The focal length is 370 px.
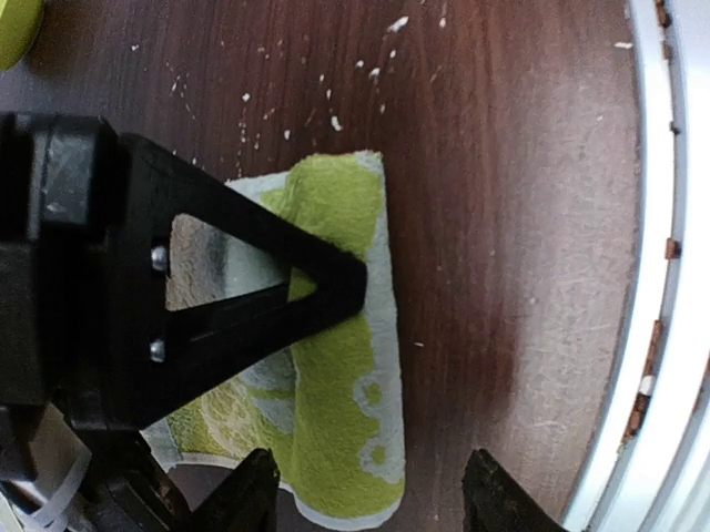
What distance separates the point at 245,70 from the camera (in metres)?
0.141

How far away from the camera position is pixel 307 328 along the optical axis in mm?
104

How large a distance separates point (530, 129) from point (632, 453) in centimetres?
13.2

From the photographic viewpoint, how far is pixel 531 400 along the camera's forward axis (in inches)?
4.88

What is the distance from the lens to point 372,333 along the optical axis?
4.60 inches

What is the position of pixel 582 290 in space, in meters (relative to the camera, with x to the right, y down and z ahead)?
(0.075, 0.005, 0.114)

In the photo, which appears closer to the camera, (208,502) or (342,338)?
(208,502)

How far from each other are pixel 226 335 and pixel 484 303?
0.085 meters

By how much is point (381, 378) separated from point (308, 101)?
0.107 m

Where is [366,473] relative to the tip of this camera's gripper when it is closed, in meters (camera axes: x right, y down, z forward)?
(0.000, 0.012, 0.019)

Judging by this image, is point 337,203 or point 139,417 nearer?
point 139,417

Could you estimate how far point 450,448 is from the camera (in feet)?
0.447

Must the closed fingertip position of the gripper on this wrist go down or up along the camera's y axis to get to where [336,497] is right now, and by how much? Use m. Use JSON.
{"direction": "down", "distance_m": 0.022}

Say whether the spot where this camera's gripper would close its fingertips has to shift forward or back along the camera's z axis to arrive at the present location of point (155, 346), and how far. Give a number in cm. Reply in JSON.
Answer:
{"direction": "back", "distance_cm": 2.0}

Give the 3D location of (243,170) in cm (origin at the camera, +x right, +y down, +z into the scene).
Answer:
(-5.1, -4.5, 14.8)

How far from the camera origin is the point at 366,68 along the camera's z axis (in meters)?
0.126

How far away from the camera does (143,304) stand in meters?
0.068

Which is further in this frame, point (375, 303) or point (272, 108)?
point (272, 108)

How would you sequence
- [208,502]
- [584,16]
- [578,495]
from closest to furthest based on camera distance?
[208,502]
[584,16]
[578,495]

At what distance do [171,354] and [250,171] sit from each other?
92mm

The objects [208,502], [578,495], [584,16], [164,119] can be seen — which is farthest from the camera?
[164,119]

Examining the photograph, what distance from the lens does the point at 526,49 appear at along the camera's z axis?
10.7 centimetres

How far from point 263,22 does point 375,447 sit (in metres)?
0.177

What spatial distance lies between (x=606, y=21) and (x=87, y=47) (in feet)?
0.998

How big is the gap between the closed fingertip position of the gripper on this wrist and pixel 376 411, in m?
0.023

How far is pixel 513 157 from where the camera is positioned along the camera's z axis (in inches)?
4.54

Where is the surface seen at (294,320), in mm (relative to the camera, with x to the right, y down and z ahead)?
(-19, 12, 101)
